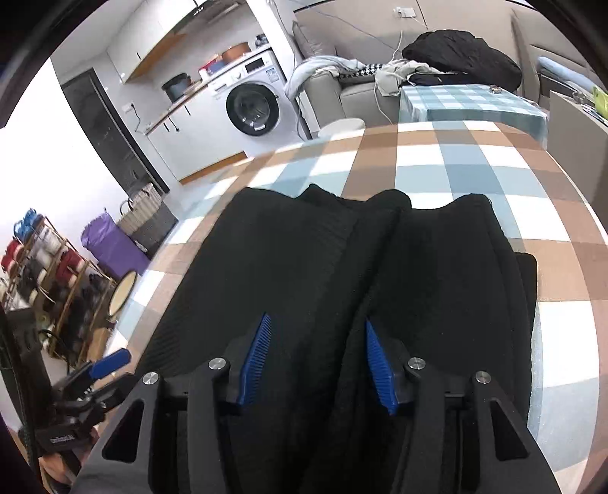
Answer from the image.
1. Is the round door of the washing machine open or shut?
Shut
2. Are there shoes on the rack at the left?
Yes, several shoes.
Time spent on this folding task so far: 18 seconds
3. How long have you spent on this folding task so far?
18 seconds
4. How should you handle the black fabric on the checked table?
Pinch it gently by an edge and lift slowly so it doesn't bunch up.
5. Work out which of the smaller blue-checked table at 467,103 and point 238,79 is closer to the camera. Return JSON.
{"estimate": "smaller blue-checked table at 467,103"}
